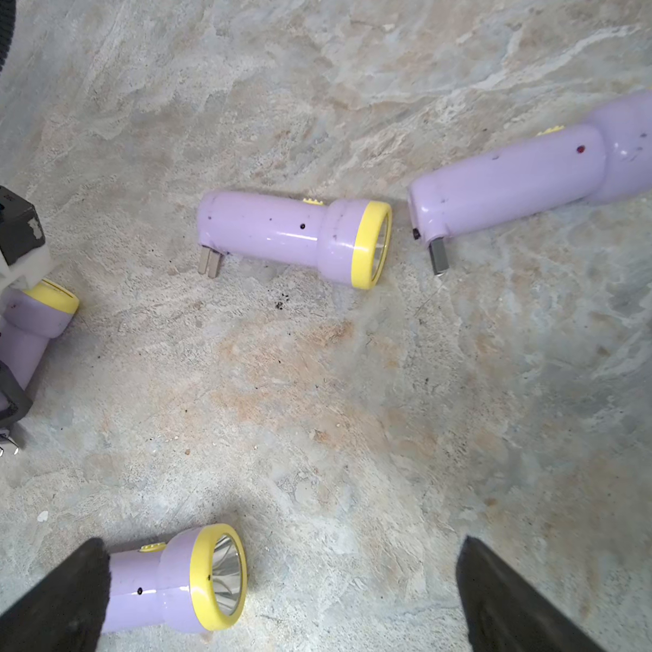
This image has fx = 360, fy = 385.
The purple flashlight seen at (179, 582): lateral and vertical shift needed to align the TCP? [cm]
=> left 5.0, down 9.4
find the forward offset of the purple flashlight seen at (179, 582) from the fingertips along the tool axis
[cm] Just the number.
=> 5.2
